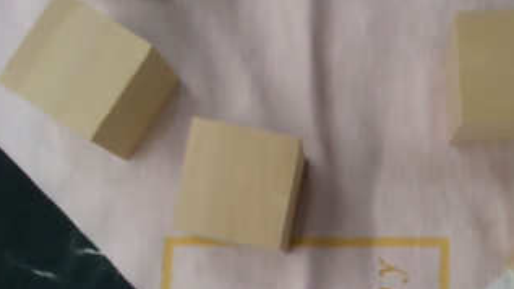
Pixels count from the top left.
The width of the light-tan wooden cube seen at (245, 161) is 61mm.
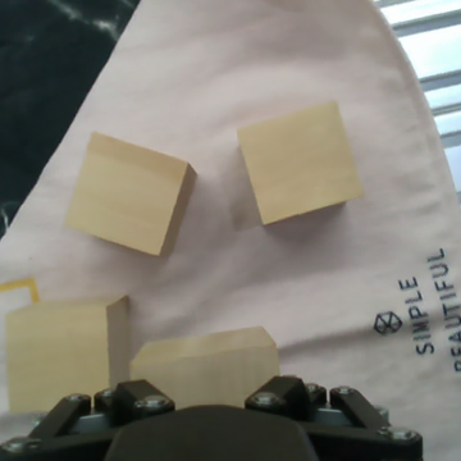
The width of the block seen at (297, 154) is 59mm.
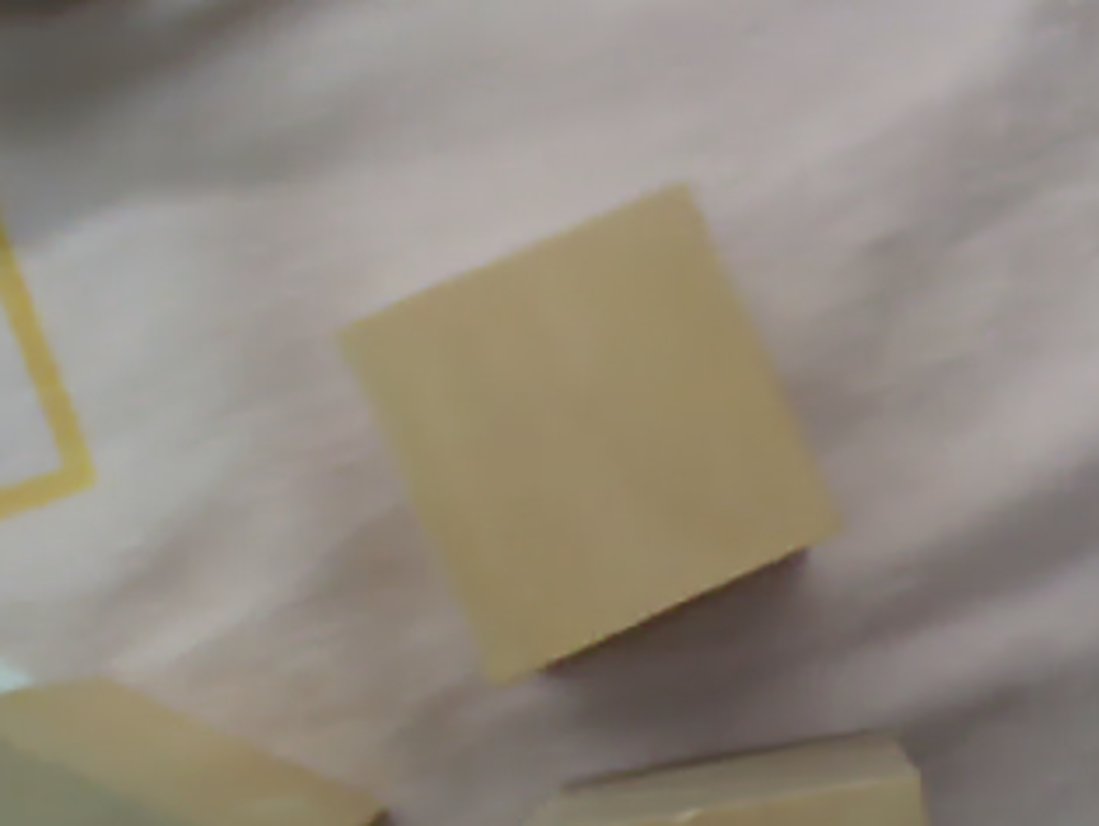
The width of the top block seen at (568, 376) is 58mm.
